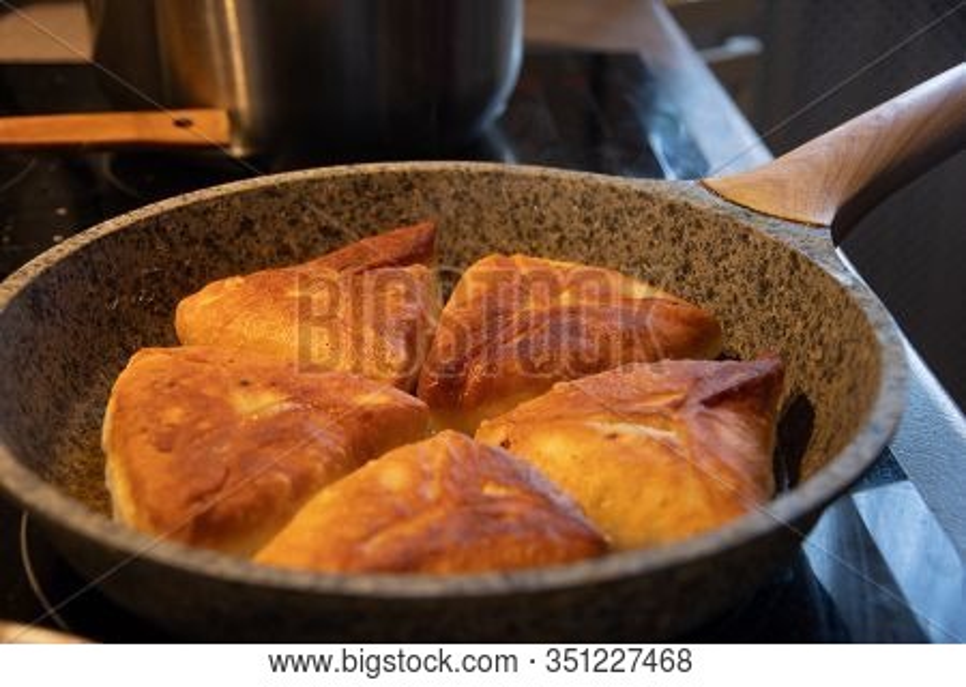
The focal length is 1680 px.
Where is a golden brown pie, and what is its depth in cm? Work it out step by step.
Position in the image: (436, 518)
Endpoints: (256, 557), (578, 509)
Apparent size = √((578 - 256)² + (557 - 509)²) = 326 px
Physical size ≈ 9.5 cm
Depth = focal length × physical size / apparent size = 1680 × 9.5 / 326 = 49.0 cm
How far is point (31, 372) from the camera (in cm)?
58.1
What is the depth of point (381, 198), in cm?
67.9
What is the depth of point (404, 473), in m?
0.512
